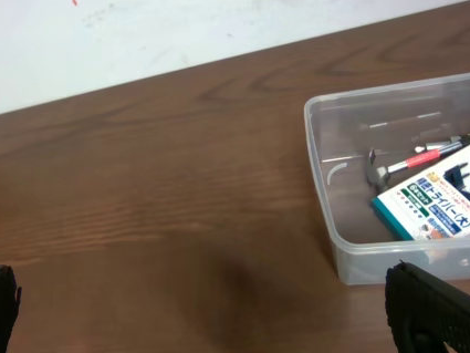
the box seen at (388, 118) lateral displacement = Right by 0.201m.
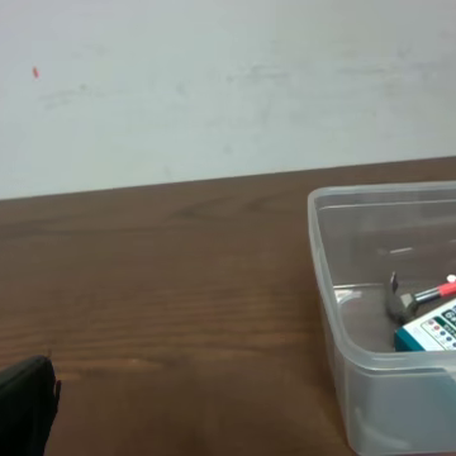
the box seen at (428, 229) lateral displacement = Right by 0.132m.
